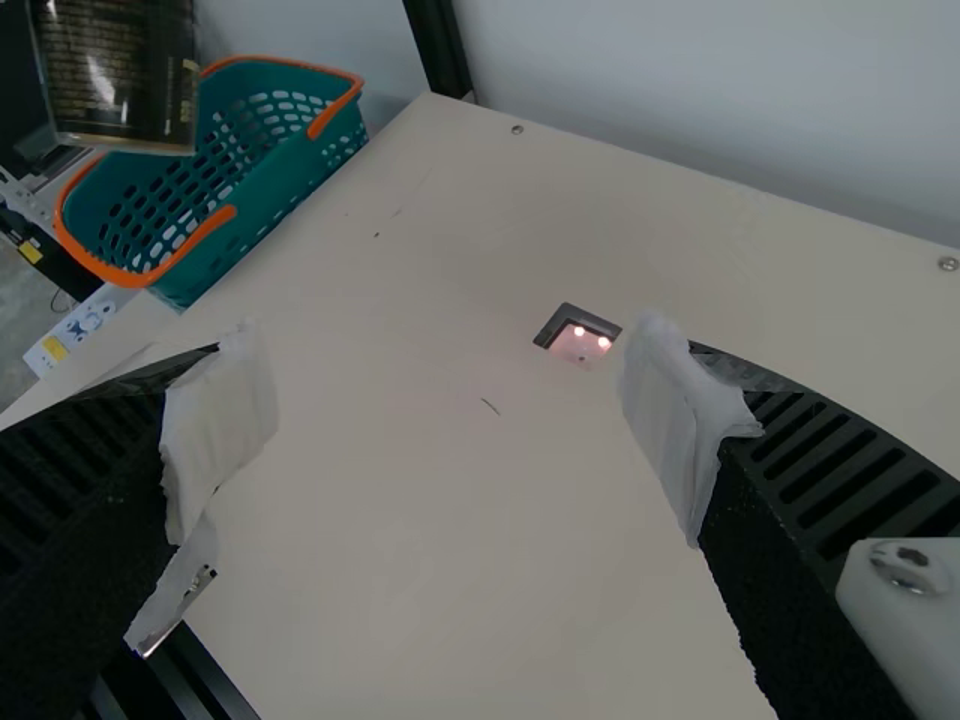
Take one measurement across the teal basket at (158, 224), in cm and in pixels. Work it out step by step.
Real size: about 38.6 cm
Edge pixels: (98, 273), (320, 68)
Size in the image = sqrt((320 - 98)^2 + (273 - 68)^2) = 302 px
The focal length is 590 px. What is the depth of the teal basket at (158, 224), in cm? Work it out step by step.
Depth = focal length * real size / size in the image = 590 * 38.6 / 302 = 75.4 cm
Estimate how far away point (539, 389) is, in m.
0.501
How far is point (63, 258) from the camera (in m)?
1.027
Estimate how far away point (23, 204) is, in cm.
103.2
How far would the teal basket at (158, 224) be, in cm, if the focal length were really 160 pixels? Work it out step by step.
Depth = focal length * real size / size in the image = 160 * 38.6 / 302 = 20.5 cm
